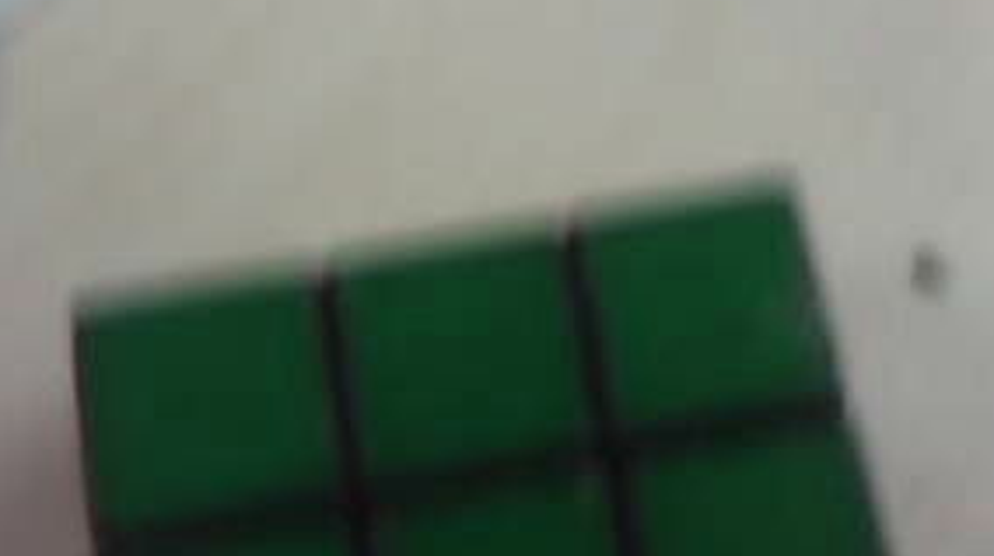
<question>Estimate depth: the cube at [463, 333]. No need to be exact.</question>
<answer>about 5 inches</answer>
